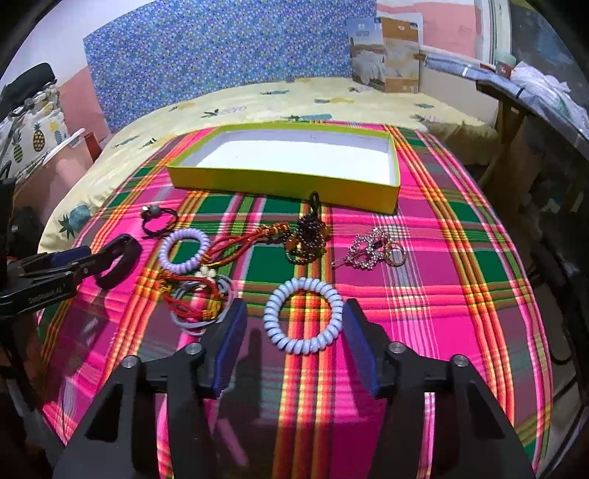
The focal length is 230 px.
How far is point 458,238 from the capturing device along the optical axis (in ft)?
0.592

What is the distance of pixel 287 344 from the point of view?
0.424ft

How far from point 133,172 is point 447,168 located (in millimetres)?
537

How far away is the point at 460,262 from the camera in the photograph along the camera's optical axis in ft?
0.535

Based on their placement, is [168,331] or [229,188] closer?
[168,331]

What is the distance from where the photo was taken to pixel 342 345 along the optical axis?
0.425 feet

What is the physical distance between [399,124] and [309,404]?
0.770 m

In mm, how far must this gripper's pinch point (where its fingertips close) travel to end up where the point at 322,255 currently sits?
63

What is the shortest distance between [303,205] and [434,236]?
0.434 ft

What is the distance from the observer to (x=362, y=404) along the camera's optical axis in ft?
0.337

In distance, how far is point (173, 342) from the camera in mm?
135

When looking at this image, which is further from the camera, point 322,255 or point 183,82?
point 183,82

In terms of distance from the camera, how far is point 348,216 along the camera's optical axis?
20.8 centimetres

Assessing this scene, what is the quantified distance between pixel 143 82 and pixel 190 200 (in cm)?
139.8

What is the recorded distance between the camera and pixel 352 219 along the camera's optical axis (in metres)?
0.205

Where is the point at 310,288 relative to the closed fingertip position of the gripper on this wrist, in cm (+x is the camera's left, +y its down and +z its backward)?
(-1.1, -0.8, -2.6)

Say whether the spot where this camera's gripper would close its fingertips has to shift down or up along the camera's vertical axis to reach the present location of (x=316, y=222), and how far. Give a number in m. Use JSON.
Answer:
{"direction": "up", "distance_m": 0.056}

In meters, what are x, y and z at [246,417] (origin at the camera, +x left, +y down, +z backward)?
(0.027, 0.098, -0.102)

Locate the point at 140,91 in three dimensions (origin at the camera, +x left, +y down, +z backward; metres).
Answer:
(0.956, -0.969, -0.915)

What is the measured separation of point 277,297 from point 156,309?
0.100 m

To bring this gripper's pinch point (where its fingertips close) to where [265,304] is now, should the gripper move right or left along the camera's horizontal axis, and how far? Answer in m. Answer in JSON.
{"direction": "left", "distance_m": 0.020}

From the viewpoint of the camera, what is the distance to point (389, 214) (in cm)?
20.5

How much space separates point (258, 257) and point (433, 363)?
0.485ft

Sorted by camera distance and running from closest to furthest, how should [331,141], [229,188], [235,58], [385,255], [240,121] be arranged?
[385,255] → [229,188] → [331,141] → [240,121] → [235,58]

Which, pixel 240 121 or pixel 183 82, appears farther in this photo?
pixel 183 82

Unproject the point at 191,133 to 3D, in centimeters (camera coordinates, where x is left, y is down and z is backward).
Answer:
(22.9, -25.9, -43.1)

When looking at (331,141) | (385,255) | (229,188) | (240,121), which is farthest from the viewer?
(240,121)
